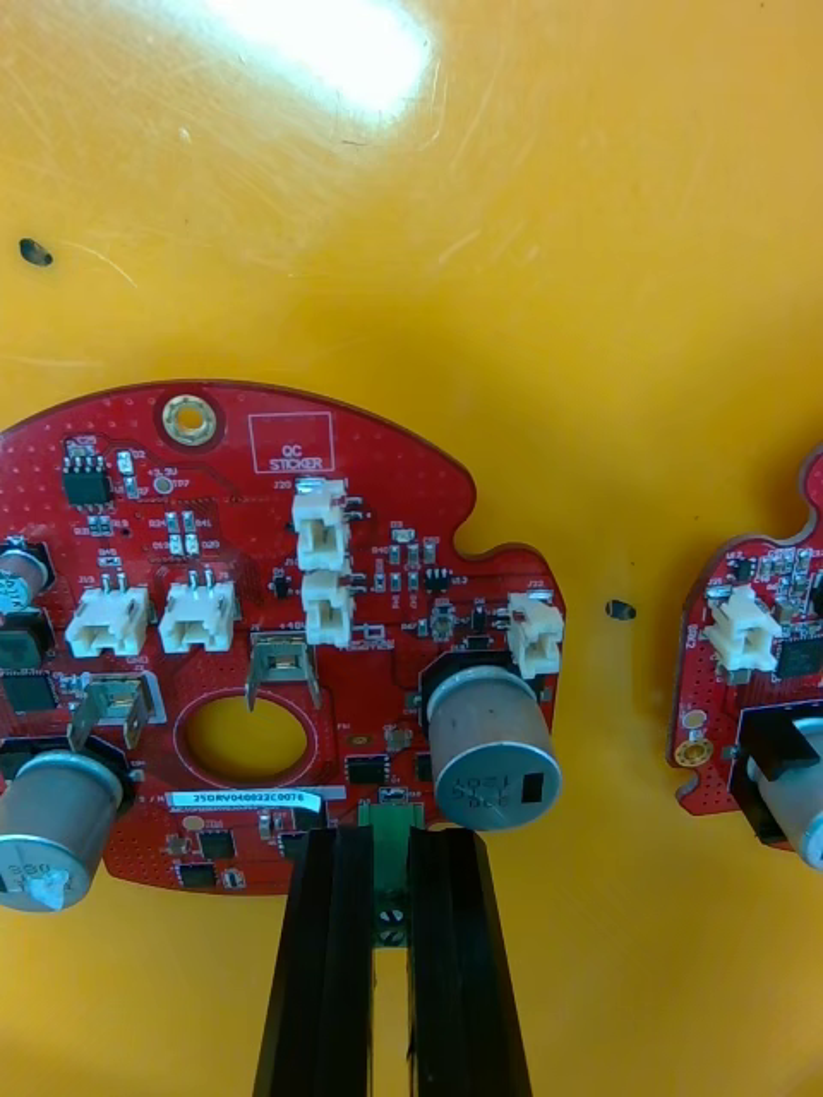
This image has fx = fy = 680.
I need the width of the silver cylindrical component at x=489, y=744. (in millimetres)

15 millimetres

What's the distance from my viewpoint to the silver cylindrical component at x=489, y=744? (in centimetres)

Close to 8.0 centimetres.

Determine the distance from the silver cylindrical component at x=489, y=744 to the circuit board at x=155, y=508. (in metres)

I get 0.049 metres.

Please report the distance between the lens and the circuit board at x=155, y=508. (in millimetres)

83 millimetres.

